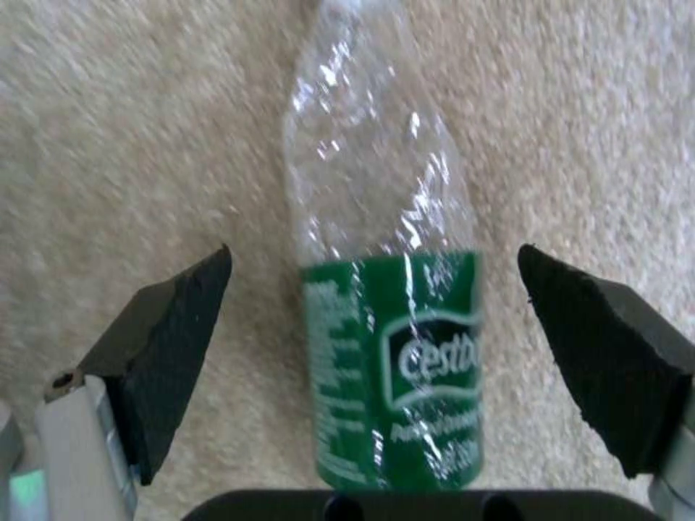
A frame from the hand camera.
Operator: Distance of the spot at (554, 245) from camera < 40 cm? Return a boolean.
Robot: True
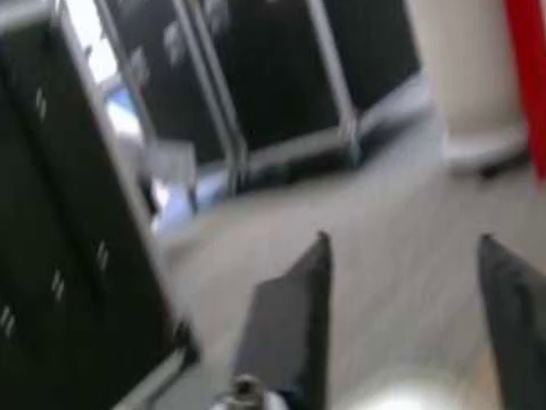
Operator: Distance of the spot at (151, 40) from camera < 400 cm? Return a boolean.
Robot: True
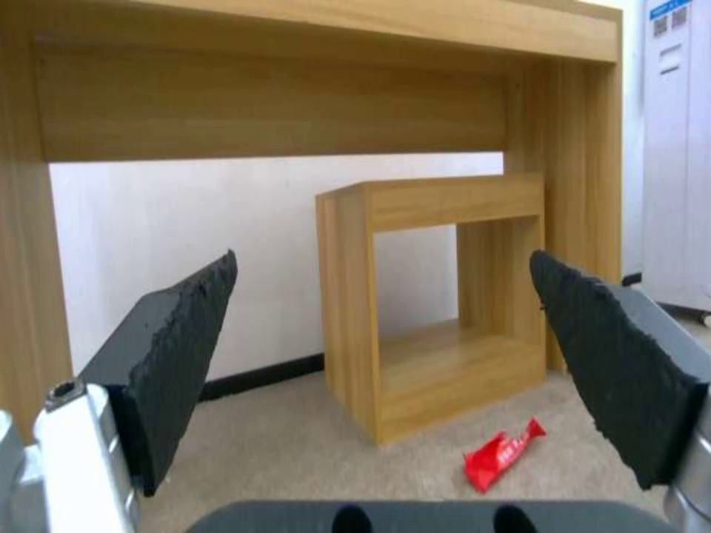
Operator: Distance of the red wrapper at (503, 463) from camera < 160 cm? Return a boolean.
Robot: True
